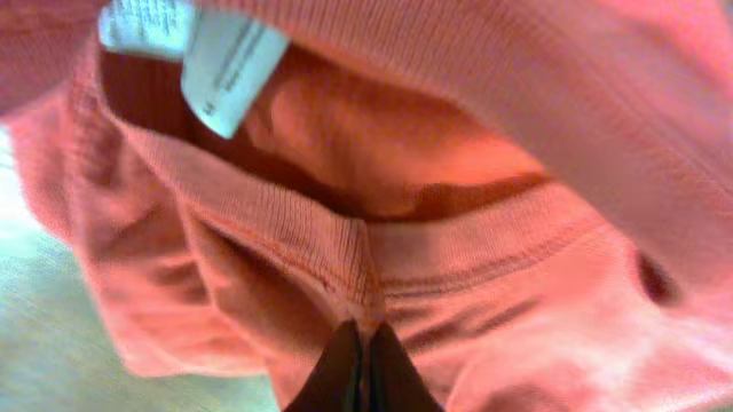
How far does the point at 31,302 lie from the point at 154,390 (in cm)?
7.6

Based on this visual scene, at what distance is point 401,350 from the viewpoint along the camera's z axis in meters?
0.075

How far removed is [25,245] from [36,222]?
0.048 feet

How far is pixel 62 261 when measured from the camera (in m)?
0.180

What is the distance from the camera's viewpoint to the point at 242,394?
0.196 metres

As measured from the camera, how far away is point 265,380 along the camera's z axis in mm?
193

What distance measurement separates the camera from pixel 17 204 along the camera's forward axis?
0.564 ft

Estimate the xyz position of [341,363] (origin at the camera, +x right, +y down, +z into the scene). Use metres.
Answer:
(-0.004, 0.030, 0.069)

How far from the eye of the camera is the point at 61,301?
0.185 m

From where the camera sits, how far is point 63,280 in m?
0.182

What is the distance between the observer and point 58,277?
182 mm

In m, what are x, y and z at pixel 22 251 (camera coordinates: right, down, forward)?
(-0.166, 0.023, 0.179)

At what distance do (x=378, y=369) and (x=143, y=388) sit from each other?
189mm
